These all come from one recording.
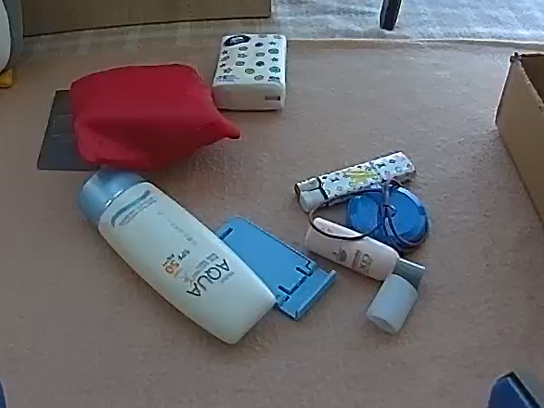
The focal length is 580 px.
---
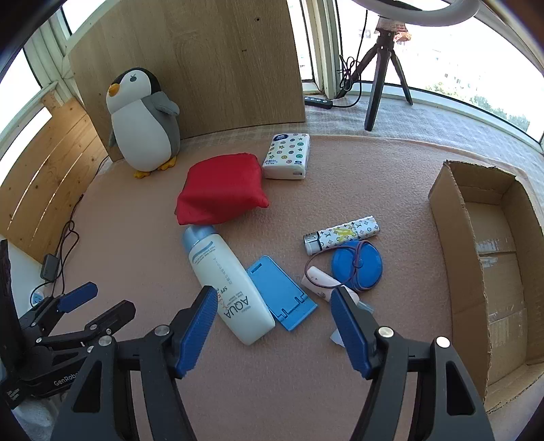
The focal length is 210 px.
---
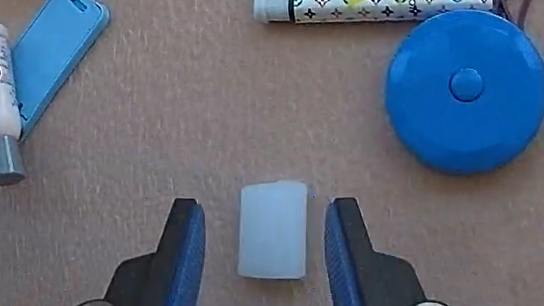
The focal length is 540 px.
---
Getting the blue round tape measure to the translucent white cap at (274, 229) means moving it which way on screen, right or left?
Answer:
Left.
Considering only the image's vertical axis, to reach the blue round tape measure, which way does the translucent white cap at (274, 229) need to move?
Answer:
Up.
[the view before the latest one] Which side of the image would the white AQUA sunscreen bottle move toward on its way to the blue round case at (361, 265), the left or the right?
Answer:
Right.
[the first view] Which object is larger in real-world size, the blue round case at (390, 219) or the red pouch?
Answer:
The red pouch.
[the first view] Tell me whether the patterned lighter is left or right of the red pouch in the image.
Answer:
Right.
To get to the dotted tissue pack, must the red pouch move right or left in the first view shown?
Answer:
Right.
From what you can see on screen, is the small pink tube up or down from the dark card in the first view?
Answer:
Down.
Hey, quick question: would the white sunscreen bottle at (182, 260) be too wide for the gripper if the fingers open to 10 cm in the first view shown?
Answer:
Nope.
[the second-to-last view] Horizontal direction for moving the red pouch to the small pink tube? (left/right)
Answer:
Right.
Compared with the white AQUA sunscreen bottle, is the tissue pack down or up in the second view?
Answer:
Up.
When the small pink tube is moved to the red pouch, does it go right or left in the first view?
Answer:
Left.
